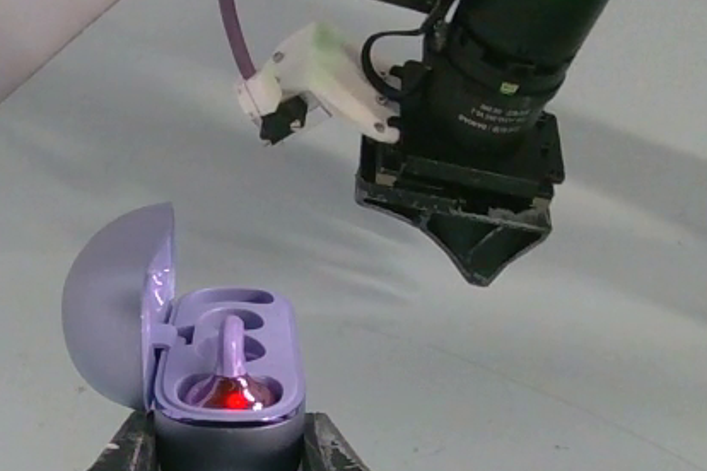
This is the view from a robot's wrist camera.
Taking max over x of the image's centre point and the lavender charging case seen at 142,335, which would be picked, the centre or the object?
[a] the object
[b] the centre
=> [b] the centre
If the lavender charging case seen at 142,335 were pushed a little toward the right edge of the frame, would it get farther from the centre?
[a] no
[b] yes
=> [a] no
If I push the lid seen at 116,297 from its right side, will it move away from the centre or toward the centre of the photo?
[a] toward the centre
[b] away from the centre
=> [b] away from the centre
